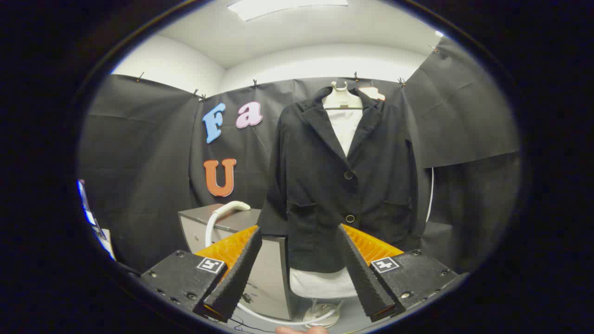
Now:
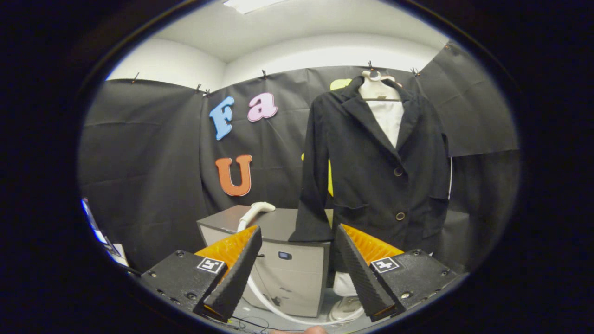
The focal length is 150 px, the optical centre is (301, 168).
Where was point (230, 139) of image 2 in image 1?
[218, 143]
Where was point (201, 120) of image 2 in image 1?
[194, 123]
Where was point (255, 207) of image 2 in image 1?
[230, 204]
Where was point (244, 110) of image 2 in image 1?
[233, 117]
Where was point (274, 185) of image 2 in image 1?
[253, 188]
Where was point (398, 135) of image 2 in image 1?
[352, 140]
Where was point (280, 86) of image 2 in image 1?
[267, 96]
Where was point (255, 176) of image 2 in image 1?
[237, 179]
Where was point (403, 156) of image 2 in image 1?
[355, 160]
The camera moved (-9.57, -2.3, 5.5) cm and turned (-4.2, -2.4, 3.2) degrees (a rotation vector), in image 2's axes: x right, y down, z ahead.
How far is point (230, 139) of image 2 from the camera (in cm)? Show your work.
Same point in image 1: (218, 143)
Lens distortion: too large to triangulate
Depth by eye ≈ 89.2 cm
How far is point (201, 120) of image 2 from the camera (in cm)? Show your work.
Same point in image 1: (194, 123)
Lens distortion: too large to triangulate
Depth by eye ≈ 89.5 cm
